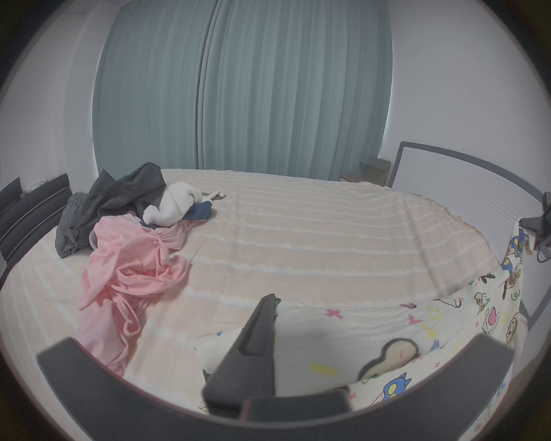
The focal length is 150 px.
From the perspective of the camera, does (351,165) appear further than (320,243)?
Yes

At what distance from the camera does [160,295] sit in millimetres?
188

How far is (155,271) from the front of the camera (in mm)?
197

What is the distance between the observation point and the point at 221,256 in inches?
11.73

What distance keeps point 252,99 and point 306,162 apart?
2.369ft

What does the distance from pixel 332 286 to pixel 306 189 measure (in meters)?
0.619

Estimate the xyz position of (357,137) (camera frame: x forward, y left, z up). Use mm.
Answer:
(1235, -817, 824)

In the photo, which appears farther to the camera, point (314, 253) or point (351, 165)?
point (351, 165)

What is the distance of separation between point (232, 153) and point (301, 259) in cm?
122.3

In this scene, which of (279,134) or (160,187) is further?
(279,134)

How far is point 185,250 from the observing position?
295 mm

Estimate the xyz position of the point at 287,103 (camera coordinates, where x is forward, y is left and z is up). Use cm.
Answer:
(103.5, -10.0, 97.2)

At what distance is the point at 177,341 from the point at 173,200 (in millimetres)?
283

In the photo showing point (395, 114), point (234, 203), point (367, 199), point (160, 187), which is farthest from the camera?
point (395, 114)

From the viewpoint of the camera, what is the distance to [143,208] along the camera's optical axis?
25.7 cm

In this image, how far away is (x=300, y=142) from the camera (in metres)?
1.209

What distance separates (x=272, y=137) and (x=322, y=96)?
57.4 centimetres

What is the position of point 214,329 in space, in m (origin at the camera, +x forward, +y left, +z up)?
(0.167, 0.084, -0.149)

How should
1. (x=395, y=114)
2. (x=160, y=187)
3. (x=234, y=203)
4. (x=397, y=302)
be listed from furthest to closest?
(x=395, y=114)
(x=234, y=203)
(x=160, y=187)
(x=397, y=302)

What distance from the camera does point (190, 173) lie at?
914mm

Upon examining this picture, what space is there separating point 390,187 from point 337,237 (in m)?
1.122

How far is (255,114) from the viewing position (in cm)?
107.5

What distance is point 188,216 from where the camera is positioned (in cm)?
35.5
